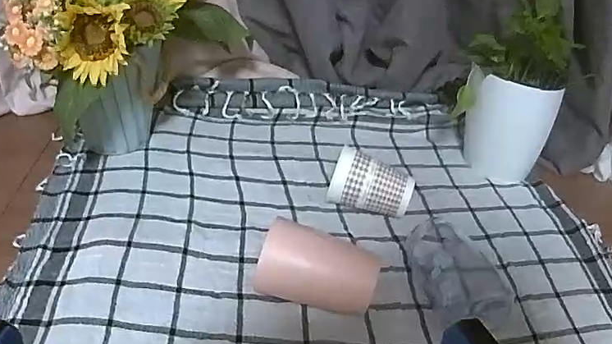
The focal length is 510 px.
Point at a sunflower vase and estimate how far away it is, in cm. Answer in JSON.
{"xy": [116, 108], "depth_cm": 65.2}
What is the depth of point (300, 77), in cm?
81.1
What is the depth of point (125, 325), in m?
0.44
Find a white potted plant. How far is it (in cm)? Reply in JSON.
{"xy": [513, 125], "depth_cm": 59.1}
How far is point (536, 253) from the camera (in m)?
0.52
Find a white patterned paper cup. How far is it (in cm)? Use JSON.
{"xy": [370, 182], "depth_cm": 55.8}
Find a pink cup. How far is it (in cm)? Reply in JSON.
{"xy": [314, 266], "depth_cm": 43.5}
